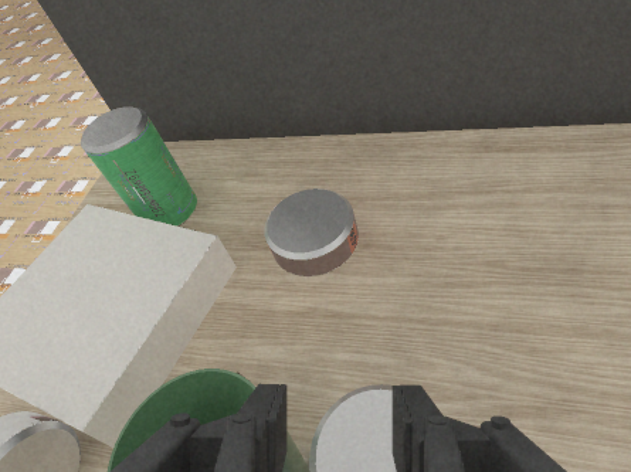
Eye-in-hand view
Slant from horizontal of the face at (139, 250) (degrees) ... 0
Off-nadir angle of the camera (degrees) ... 41
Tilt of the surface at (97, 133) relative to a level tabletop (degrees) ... 0
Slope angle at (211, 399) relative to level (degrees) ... 87
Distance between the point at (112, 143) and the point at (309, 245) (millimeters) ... 199
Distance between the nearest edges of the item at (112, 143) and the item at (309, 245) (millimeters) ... 108
